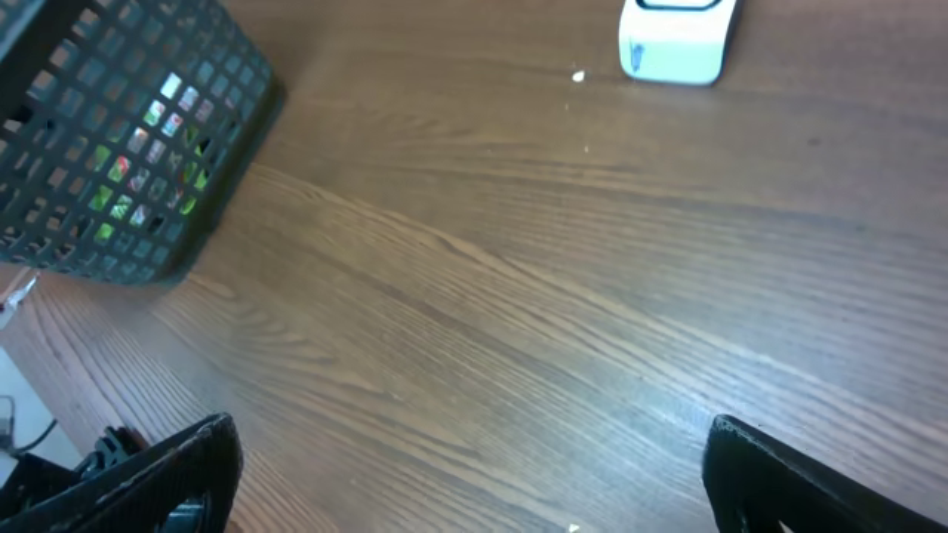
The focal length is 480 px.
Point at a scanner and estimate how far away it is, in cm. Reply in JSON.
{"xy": [674, 36], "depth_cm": 40.6}
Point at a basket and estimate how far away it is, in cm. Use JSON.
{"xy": [120, 133], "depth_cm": 51.0}
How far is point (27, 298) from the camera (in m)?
0.79
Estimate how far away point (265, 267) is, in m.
0.58
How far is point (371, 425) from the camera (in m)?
0.45
